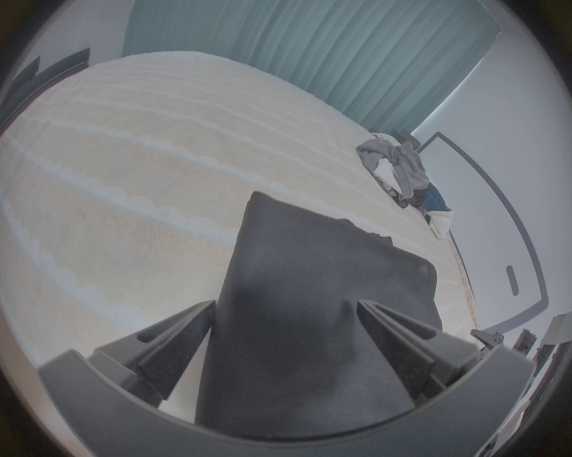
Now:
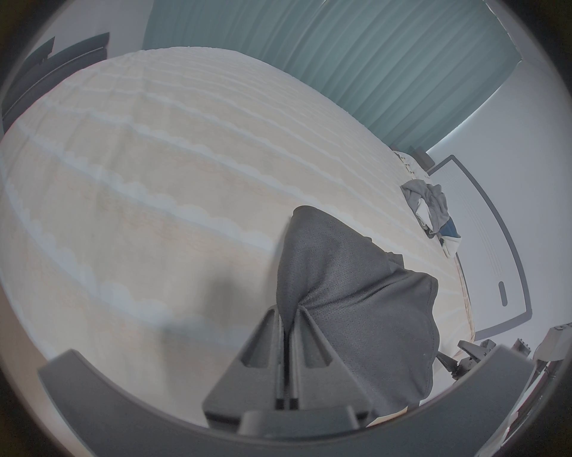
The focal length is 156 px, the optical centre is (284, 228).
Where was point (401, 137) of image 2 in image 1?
[381, 120]
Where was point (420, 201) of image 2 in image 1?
[381, 160]
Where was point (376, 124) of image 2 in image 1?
[352, 108]
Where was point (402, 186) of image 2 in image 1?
[358, 148]
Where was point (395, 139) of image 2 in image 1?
[376, 123]
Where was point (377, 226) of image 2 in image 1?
[234, 157]
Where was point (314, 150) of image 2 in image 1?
[183, 101]
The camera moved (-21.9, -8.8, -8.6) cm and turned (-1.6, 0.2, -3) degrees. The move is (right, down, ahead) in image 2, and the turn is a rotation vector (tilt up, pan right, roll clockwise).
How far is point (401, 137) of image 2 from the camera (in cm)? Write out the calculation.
In image 1: (381, 120)
Lens distortion: too large to triangulate
Estimated depth ≈ 124.7 cm
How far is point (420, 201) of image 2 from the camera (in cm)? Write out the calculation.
In image 1: (381, 160)
Lens distortion: too large to triangulate
Estimated depth ≈ 46.0 cm
